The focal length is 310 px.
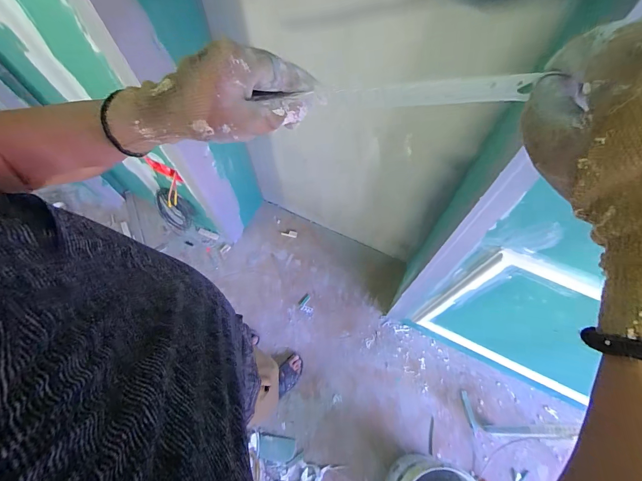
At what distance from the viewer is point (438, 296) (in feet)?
3.523

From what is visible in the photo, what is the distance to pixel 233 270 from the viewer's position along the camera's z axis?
1.702m

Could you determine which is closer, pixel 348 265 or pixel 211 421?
pixel 211 421

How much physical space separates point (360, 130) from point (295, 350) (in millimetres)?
1061

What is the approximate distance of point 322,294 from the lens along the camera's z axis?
161.7 centimetres

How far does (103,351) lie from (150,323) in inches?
2.53

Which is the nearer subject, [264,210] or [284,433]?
[284,433]

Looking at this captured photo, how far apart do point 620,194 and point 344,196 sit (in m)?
1.451

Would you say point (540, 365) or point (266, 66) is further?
point (540, 365)

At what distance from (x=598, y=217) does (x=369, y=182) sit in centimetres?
132.7

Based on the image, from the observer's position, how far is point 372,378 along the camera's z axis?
56.16 inches

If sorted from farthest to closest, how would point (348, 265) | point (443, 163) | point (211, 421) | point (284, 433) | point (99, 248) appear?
point (348, 265)
point (284, 433)
point (443, 163)
point (99, 248)
point (211, 421)

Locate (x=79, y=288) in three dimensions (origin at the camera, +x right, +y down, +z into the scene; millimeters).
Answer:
(-191, 38, 248)

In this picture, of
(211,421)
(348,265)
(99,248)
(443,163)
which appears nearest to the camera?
(211,421)

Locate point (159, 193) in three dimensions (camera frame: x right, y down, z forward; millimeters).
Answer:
(-803, -232, 1558)

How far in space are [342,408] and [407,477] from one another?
1.257 feet

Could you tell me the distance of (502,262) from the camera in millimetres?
728

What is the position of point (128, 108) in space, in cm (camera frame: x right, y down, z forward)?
(-17.7, -12.1, 29.0)

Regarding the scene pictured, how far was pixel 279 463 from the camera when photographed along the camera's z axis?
1.296 meters

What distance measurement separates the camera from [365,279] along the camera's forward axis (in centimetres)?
160.5

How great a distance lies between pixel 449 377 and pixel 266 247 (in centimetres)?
112.5

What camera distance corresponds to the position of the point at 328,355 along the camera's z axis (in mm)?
1492

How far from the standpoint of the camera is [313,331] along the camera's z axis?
1543 mm
